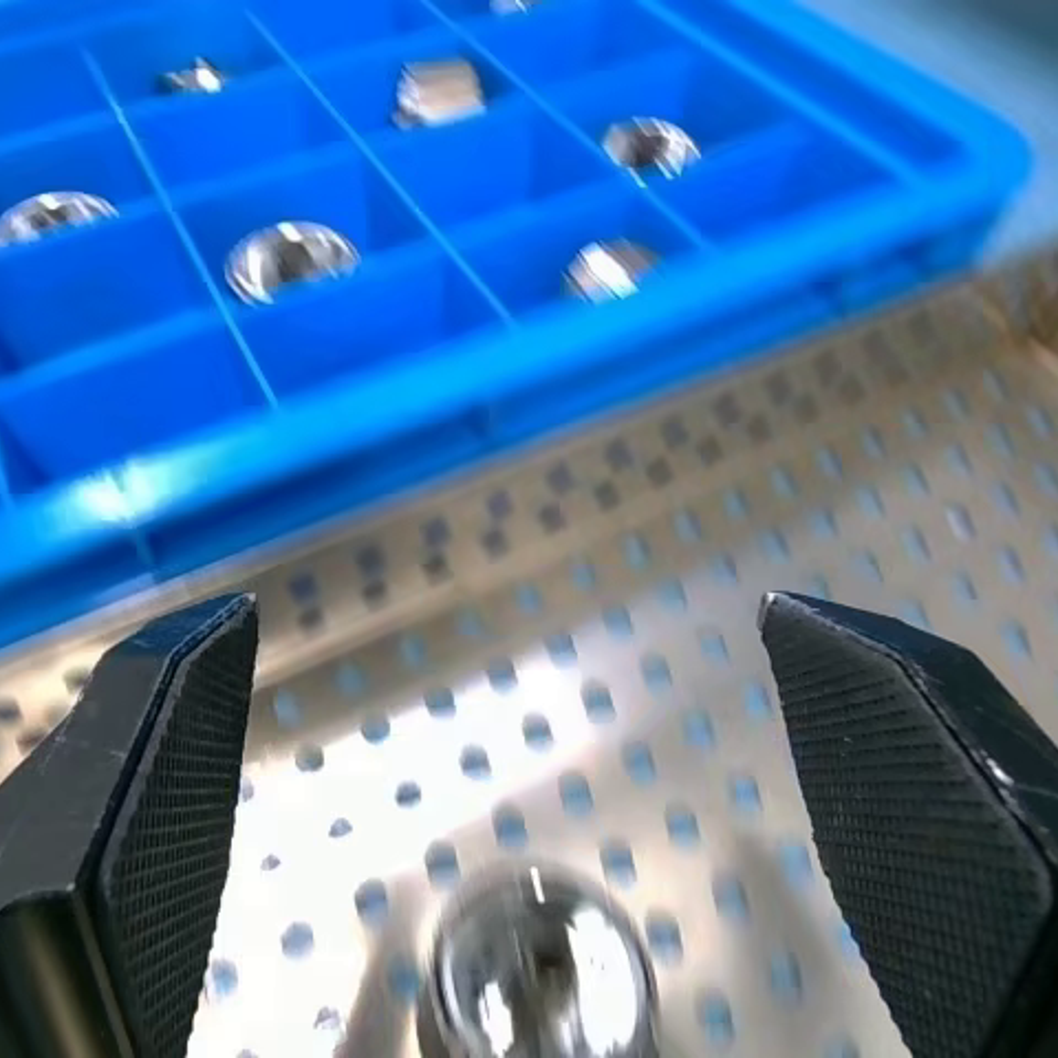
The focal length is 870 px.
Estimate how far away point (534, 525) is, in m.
0.198
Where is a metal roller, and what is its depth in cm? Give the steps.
Position in the image: (534, 962)
Opposite edges: (430, 962), (646, 962)
Span in pixels = 646 - 430 = 216 px
Actual span: about 3.3 cm
Distance = focal length * actual span / span in pixels = 870 * 3.3 / 216 = 13.3 cm
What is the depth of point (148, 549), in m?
0.153
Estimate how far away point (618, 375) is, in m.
0.181
